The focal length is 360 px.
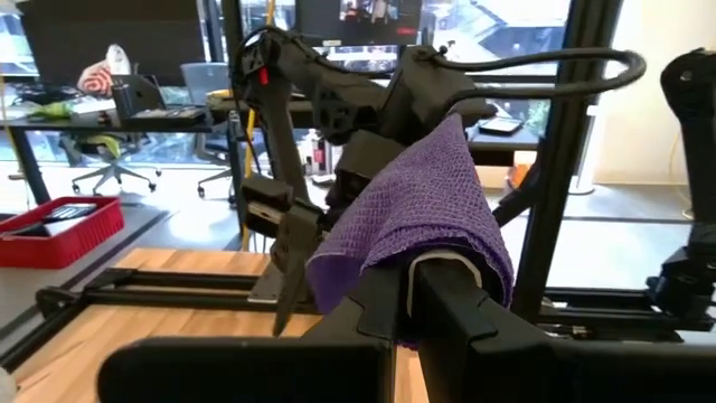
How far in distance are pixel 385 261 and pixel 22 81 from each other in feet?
13.06

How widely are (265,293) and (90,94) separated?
2.60m

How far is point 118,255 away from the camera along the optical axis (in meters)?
2.15

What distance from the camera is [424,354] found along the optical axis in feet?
0.28

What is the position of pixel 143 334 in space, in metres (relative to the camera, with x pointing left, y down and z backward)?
(0.333, 0.197, -0.548)

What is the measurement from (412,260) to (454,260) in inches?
0.43

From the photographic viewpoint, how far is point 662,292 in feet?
1.83

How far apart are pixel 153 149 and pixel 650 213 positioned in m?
3.80

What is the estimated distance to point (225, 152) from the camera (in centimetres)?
273.3

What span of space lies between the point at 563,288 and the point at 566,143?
0.29 m

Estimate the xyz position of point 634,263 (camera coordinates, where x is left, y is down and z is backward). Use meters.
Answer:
(-1.409, 0.301, -1.844)

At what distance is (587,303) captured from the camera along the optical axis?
1.915 ft

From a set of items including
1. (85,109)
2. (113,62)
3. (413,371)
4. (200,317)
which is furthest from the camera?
(113,62)

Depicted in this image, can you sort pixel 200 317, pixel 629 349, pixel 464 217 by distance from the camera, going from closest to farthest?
1. pixel 629 349
2. pixel 464 217
3. pixel 200 317

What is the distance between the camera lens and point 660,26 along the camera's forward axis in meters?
2.35

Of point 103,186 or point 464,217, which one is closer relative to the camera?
point 464,217

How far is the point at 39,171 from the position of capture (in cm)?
238.5

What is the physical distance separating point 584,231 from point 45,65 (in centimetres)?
409.1

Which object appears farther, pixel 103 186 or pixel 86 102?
pixel 103 186

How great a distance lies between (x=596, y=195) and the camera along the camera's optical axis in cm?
263.1

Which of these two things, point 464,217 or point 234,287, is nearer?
point 464,217

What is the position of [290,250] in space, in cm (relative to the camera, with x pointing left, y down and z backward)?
(6.2, 3.9, -31.8)

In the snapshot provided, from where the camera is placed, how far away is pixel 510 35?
277.2 centimetres
